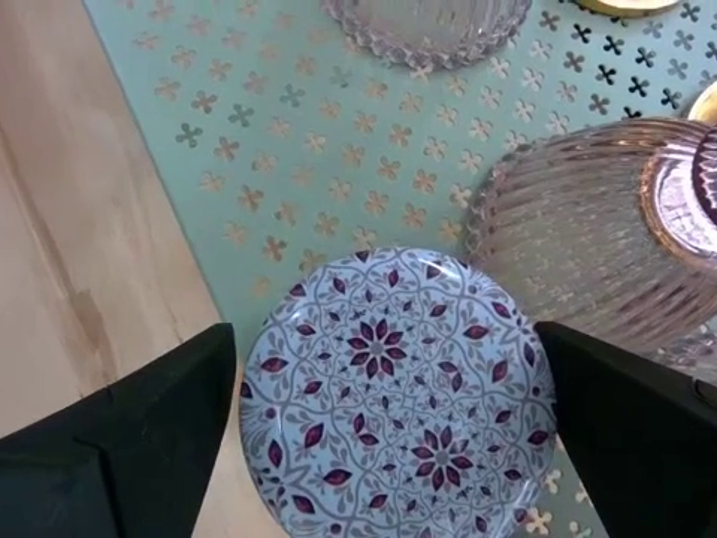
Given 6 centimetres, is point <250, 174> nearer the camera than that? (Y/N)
N
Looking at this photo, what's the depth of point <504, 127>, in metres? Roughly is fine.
0.15 metres
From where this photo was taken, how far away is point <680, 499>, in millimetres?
69 millimetres
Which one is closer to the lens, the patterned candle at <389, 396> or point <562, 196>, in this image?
The patterned candle at <389, 396>
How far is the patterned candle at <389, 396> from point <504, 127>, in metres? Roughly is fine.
0.10 metres
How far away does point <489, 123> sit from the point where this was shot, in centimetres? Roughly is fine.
15 centimetres
